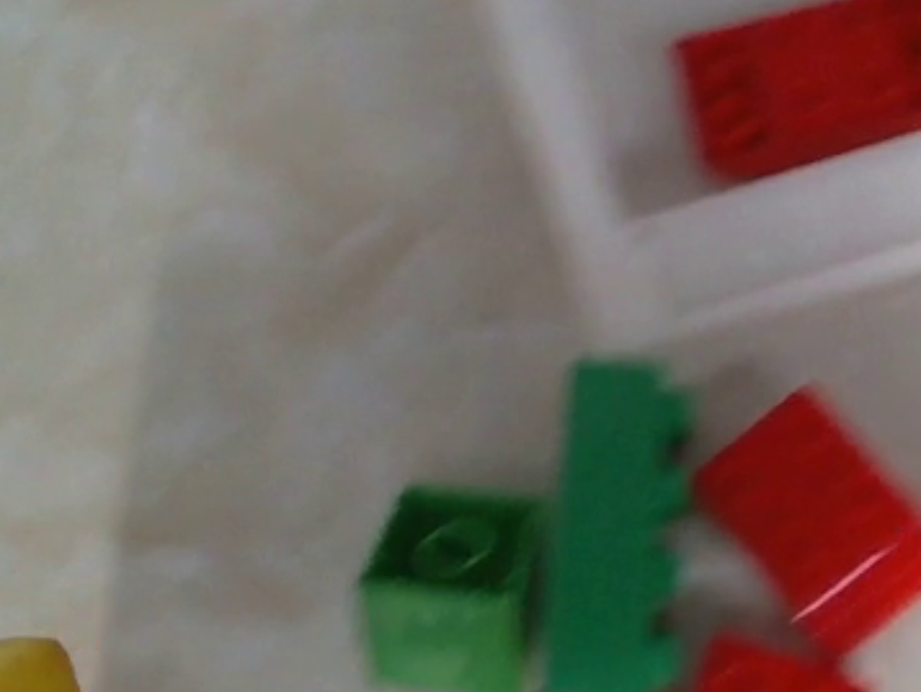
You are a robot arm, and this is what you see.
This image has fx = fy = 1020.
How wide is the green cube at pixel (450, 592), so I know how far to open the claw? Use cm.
Approximately 3.4 cm.
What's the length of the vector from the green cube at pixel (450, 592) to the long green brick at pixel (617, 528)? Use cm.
Approximately 3.7 cm.
